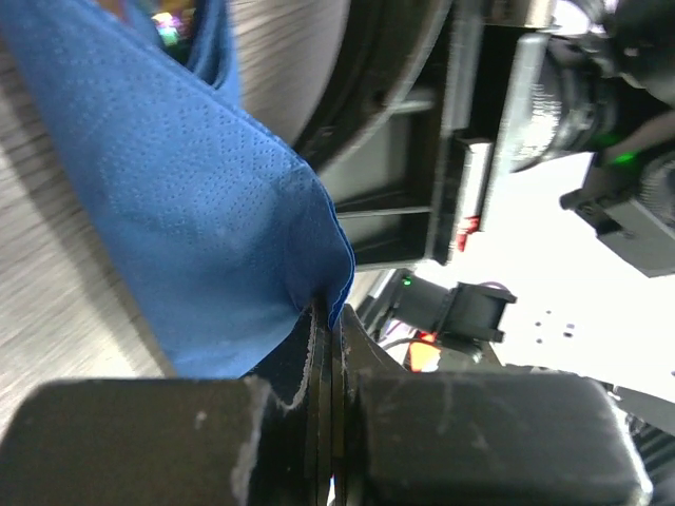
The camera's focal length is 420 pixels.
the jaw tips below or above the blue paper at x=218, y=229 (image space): below
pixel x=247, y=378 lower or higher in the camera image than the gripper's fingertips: lower
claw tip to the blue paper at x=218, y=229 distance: 0.05 m
